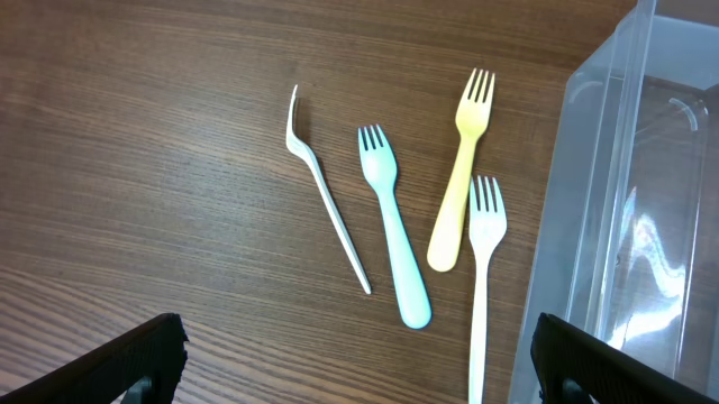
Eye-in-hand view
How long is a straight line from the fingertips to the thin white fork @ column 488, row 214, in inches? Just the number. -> 8
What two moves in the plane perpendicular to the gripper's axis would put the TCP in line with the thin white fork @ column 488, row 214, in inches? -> right 4 and down 2
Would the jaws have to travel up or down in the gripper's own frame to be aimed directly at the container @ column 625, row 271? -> down
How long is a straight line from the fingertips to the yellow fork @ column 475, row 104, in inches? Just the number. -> 9
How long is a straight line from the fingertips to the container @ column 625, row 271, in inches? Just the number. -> 10
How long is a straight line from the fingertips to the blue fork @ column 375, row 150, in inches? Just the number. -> 8
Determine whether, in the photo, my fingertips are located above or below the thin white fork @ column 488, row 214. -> below
